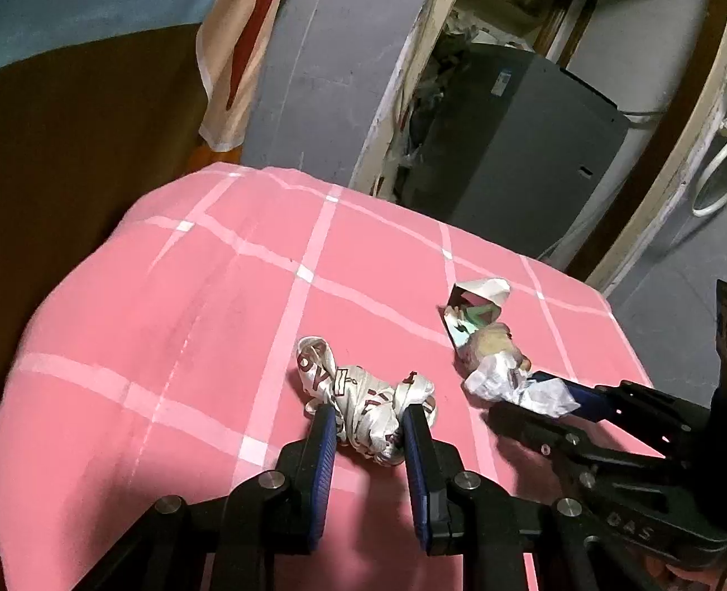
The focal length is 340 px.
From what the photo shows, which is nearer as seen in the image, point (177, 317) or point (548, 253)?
point (177, 317)

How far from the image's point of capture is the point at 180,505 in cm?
6.1

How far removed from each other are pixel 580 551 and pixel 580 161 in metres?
1.234

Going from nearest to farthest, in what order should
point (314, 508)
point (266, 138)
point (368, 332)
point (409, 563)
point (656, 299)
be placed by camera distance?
point (314, 508) → point (409, 563) → point (368, 332) → point (266, 138) → point (656, 299)

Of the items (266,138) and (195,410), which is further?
(266,138)

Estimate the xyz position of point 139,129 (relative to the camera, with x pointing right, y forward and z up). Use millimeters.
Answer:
(-153, 179, 119)

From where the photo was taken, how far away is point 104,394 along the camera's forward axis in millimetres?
91

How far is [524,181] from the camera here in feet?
3.204

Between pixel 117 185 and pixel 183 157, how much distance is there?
0.351 feet

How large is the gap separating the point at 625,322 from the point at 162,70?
113.4cm

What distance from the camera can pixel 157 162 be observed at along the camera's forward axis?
0.750 ft

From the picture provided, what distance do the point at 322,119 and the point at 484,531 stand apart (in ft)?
1.969

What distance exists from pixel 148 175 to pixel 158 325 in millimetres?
177

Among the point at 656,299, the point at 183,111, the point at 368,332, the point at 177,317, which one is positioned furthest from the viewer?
the point at 656,299

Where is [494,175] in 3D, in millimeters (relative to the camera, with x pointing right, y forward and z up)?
(402, 962, 378)

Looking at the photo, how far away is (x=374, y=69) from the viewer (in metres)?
0.478

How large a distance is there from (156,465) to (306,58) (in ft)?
1.885

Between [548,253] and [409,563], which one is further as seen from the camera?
[548,253]

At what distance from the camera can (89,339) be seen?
101mm

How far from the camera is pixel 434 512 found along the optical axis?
6.6 centimetres

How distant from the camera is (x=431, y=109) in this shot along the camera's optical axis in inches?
52.31

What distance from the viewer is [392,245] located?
0.833ft

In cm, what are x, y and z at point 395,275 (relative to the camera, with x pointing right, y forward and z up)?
(2.1, 22.8, 1.3)
